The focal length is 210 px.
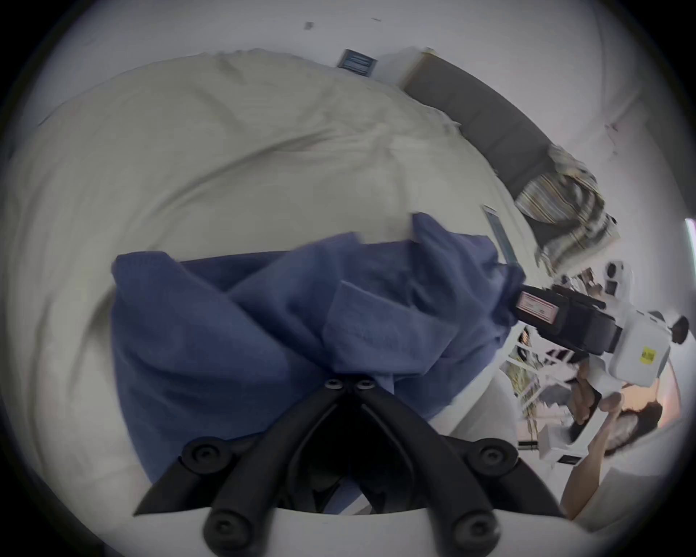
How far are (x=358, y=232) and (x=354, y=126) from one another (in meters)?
0.216

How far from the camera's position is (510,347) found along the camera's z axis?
0.910ft

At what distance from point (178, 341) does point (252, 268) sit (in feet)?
0.220

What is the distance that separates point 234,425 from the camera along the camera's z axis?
91 millimetres

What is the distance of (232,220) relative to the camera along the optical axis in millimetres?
141

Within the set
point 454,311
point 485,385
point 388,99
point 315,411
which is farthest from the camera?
point 388,99

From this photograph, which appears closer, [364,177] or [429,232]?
[429,232]

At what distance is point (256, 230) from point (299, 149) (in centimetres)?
12.5

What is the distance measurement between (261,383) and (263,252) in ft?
0.297

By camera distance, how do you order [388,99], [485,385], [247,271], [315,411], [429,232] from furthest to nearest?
[388,99] > [485,385] > [429,232] > [247,271] > [315,411]

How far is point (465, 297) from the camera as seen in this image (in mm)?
157

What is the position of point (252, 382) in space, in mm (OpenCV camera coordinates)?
(-55, 59, 101)

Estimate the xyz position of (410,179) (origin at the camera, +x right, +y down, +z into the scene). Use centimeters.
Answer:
(9.5, -15.2, 28.3)

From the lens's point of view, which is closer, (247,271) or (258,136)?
(247,271)

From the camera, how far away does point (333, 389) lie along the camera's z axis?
0.085 m

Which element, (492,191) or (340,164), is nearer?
(340,164)

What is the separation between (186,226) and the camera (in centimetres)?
12.0

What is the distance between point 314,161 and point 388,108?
414 mm

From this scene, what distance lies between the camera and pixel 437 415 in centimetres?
16.7

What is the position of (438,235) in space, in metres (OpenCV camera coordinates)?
(0.083, -0.040, 0.176)

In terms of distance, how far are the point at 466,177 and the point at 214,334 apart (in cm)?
56.7

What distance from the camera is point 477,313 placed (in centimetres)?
15.8

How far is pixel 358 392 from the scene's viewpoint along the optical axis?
8.1 centimetres
